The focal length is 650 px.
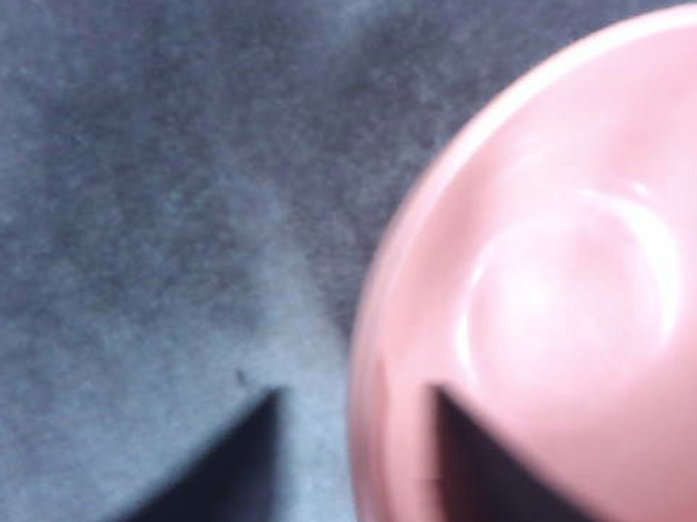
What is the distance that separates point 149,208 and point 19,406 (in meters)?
0.050

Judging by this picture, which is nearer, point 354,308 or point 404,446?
point 404,446

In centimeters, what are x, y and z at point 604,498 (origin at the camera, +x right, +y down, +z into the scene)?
(5.7, 5.2, 14.4)

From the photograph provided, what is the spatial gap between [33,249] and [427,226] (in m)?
0.086

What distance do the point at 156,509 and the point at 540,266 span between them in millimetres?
98

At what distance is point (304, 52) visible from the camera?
0.141 m

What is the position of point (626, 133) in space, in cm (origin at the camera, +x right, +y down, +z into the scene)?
(5.8, -2.7, 13.4)

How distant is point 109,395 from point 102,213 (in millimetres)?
39

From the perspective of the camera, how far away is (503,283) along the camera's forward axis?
0.146 meters

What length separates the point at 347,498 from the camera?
155 millimetres

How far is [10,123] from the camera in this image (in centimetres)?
13.3

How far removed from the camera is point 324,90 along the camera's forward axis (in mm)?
142

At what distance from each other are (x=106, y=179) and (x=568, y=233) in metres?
0.102

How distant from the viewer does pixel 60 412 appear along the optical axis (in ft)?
0.463

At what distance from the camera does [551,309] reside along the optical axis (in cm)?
14.7

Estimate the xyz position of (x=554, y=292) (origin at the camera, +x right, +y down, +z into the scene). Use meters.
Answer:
(0.047, 0.007, 0.147)

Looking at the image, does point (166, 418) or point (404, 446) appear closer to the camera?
point (404, 446)

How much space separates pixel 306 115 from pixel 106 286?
57 mm

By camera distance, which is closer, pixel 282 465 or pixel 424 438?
pixel 424 438

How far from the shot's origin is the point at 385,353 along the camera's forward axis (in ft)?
0.323

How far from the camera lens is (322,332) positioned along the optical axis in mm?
149
